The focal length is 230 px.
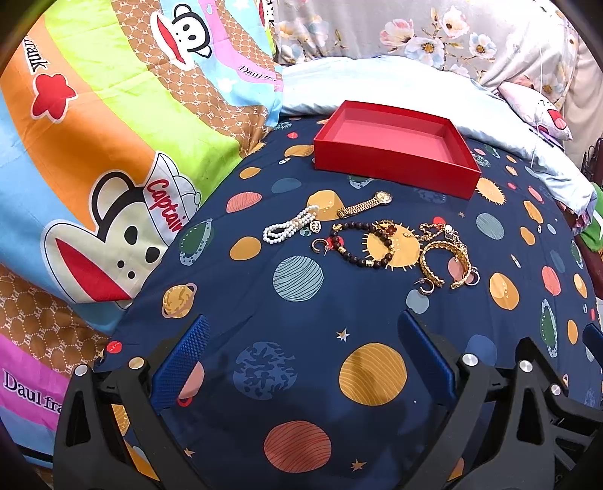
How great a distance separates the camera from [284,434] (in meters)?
0.129

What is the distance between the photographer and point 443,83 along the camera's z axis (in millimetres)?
721

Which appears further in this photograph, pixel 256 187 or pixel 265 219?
pixel 256 187

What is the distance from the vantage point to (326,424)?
0.133 metres

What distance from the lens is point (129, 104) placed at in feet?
0.667

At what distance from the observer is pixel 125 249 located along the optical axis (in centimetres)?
21.1

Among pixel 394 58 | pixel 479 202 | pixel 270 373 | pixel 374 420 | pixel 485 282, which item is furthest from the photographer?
pixel 394 58

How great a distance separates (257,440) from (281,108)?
578mm

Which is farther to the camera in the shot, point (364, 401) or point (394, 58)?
point (394, 58)

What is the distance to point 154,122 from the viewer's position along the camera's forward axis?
233mm

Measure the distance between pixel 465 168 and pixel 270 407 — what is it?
0.340 meters

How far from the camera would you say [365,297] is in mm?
201

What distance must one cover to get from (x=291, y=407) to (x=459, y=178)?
324 millimetres

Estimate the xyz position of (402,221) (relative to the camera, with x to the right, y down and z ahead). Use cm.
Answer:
(12.0, -2.9, 25.8)

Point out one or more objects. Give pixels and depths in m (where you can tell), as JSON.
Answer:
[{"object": "pale blue pillow", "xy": [377, 78], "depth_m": 0.662}, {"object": "pearl bracelet", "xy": [288, 225]}, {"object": "gold watch", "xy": [367, 203], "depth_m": 0.276}, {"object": "red box", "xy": [396, 149]}, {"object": "dark beaded bracelet", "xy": [361, 245]}, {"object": "bed", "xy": [301, 313], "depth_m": 0.196}]

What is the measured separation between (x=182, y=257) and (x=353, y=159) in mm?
252

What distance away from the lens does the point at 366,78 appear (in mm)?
650

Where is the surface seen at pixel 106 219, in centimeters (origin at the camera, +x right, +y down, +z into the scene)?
(-22.0, -2.9, 19.1)
